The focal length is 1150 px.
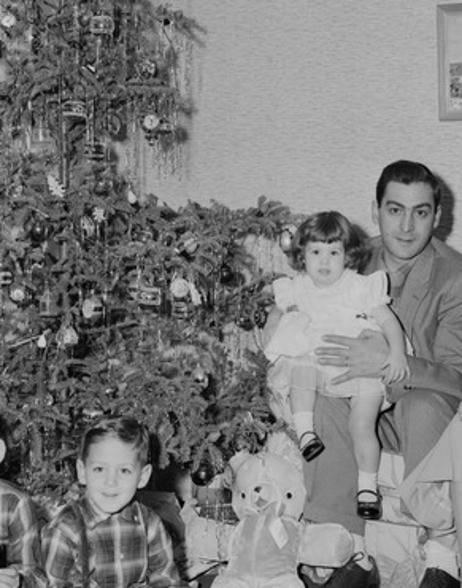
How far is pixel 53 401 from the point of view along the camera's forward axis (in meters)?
2.67

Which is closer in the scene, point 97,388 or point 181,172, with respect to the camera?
point 97,388

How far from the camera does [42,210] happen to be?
8.65 feet

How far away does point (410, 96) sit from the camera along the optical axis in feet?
10.0

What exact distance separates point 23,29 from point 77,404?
0.90 meters

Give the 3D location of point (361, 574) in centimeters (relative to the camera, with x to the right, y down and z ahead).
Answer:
(30, 65, 270)

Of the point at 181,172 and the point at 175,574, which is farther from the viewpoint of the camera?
the point at 181,172

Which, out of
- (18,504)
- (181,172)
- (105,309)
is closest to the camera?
(18,504)

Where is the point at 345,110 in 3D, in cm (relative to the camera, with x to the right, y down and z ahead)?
(31, -50, 312)

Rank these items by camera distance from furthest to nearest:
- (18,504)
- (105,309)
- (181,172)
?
(181,172) → (105,309) → (18,504)

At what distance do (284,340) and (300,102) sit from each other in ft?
2.50

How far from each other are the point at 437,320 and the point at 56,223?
93cm

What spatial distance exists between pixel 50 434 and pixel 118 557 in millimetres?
478

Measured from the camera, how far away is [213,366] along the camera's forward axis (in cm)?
275

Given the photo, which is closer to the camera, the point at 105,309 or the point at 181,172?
the point at 105,309

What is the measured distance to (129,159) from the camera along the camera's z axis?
318 centimetres

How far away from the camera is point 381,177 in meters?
2.80

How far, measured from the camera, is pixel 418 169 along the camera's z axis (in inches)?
108

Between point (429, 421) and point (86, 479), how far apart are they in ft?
2.69

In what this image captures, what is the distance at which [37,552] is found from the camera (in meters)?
2.31

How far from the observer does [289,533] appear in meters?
2.59

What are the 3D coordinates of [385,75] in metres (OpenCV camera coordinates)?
(0.41, -0.58, 3.07)

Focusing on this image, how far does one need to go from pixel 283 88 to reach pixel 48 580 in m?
1.52
